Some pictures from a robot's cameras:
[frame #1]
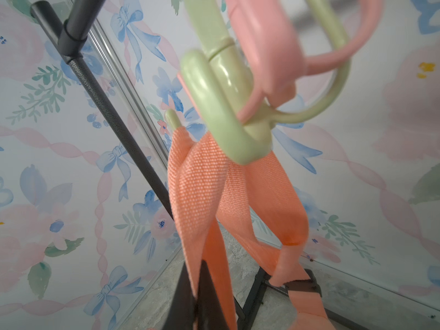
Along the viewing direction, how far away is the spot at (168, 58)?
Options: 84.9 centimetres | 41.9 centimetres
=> 41.9 centimetres
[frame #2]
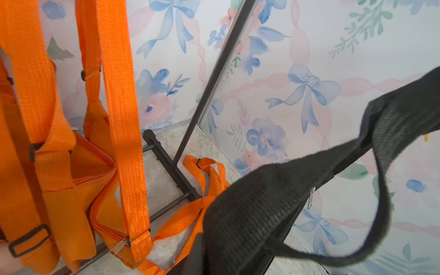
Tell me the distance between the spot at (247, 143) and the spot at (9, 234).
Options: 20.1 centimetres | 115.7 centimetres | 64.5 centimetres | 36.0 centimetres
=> 64.5 centimetres
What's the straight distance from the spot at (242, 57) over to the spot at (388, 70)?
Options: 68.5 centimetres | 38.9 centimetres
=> 38.9 centimetres
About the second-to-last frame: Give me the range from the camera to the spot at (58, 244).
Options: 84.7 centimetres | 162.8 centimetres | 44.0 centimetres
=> 44.0 centimetres
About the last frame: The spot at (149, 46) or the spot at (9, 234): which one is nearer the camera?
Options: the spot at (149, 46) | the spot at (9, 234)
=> the spot at (9, 234)
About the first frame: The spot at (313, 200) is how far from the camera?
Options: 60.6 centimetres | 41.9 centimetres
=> 41.9 centimetres
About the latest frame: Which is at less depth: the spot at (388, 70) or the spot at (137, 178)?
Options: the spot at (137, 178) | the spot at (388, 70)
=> the spot at (137, 178)
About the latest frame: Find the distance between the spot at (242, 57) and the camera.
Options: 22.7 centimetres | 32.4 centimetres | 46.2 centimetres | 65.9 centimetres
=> 65.9 centimetres
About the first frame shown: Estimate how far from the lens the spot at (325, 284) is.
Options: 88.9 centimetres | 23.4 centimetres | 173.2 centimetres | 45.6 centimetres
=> 45.6 centimetres
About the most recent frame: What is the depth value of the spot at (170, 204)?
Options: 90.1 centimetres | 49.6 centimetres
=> 49.6 centimetres
